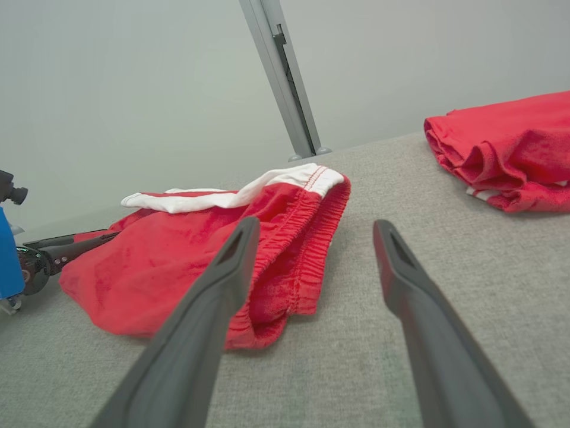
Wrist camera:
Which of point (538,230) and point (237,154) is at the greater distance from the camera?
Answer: point (237,154)
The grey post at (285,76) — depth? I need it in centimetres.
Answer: 58.7cm
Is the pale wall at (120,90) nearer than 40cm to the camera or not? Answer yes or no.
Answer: no
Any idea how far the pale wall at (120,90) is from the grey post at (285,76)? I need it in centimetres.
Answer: 35.7cm
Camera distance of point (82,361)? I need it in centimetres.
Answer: 21.2cm
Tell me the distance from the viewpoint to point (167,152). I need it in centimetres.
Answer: 72.8cm
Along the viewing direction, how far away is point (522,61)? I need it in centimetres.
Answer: 48.0cm
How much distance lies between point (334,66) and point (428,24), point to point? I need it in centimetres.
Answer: 18.1cm
